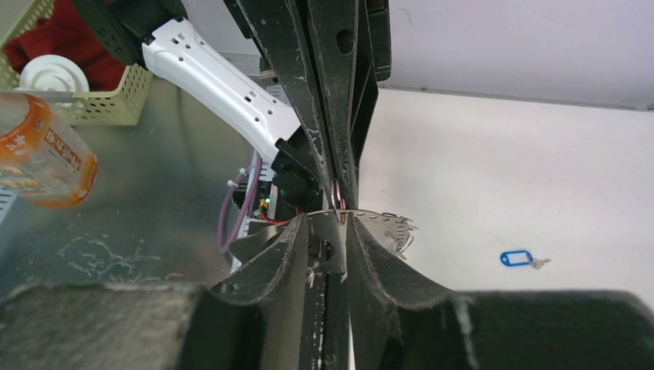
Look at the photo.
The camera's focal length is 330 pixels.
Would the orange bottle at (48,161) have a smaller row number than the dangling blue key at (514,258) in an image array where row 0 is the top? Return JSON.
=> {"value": "yes"}
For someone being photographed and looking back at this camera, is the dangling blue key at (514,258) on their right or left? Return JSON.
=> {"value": "left"}
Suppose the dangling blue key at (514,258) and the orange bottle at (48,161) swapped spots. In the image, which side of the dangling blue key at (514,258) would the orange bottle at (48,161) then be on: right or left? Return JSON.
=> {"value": "right"}
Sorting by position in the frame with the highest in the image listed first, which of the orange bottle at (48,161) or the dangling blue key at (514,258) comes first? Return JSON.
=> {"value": "the orange bottle"}
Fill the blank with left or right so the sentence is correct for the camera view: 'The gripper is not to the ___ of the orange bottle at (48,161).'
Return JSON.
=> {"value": "left"}
